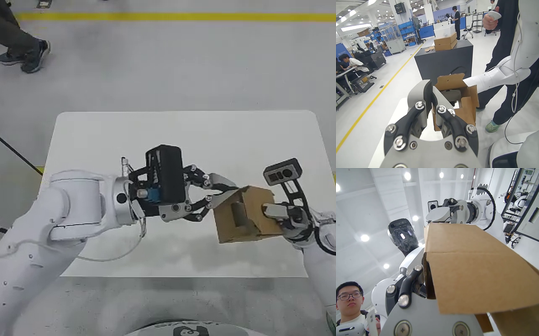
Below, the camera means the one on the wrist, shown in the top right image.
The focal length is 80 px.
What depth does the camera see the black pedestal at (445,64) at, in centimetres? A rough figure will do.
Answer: The camera is 109 centimetres from the black pedestal at (445,64).
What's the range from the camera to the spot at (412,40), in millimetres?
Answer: Depth: 5663 millimetres.
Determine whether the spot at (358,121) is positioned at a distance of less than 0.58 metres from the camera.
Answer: no
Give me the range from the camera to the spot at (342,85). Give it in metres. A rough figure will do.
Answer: Around 2.14 metres.
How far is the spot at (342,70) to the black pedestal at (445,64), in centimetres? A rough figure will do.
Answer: Around 302 centimetres, point to point.
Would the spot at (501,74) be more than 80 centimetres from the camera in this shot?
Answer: no
